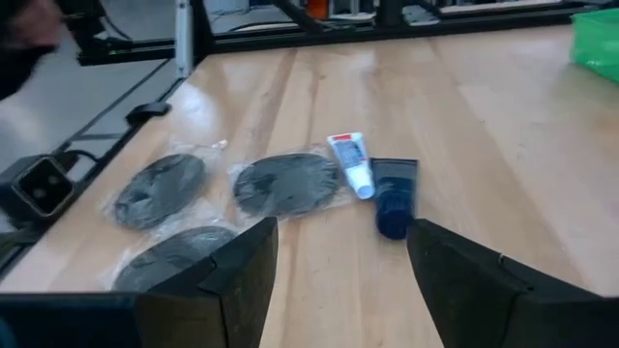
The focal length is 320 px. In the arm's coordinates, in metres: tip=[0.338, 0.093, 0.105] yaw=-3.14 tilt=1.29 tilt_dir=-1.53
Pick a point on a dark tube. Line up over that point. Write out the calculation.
Dark tube: pixel (393, 196)
Spot straight below the gripper: below the picture
Gap right in the picture ≈ 0.041 m
Gap up in the picture ≈ 0.107 m
Picture right, in the arm's axes = (cos(yaw), sin(yaw)) = (cos(-3.14), sin(-3.14)) = (-1.000, -0.002)
Picture up, in the arm's axes = (-sin(yaw), cos(yaw)) = (0.002, -1.000)
Move = gap right × picture right + gap up × picture up = 0.041 × (-1.000, -0.002) + 0.107 × (0.002, -1.000) = (-0.041, -0.107) m
Goal = tip + move = (0.338, 0.093) + (-0.041, -0.107) = (0.297, -0.014) m
Distance to move = √((-0.041)² + (-0.107)²) = 0.115 m
Lined up before the move (within 0.02 m)? 0.115 ≥ 0.02, so no
